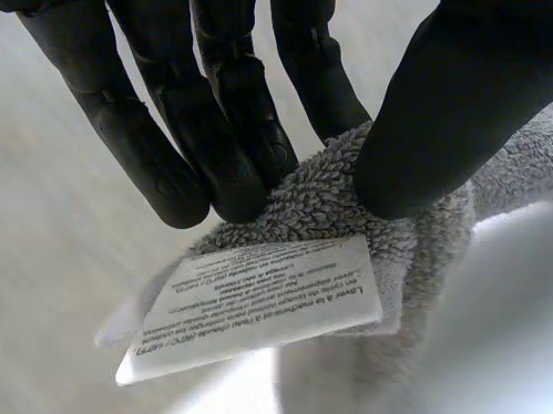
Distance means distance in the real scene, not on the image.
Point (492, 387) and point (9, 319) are 0.542 metres apart.
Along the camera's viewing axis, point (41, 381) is 0.547 metres out.
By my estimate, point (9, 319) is 0.538 metres from the camera.
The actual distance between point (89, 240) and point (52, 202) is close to 0.065 metres.
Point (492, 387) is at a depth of 0.307 metres.
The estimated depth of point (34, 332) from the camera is 0.546 metres.
